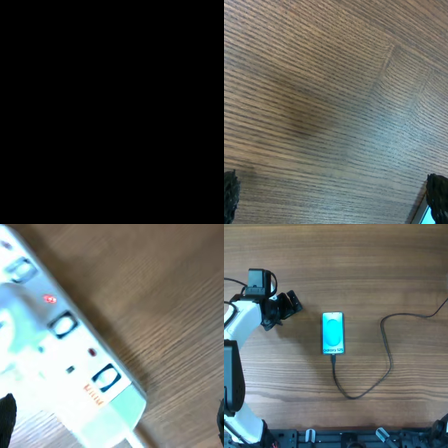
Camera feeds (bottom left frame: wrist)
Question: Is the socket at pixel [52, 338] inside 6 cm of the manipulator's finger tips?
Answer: No

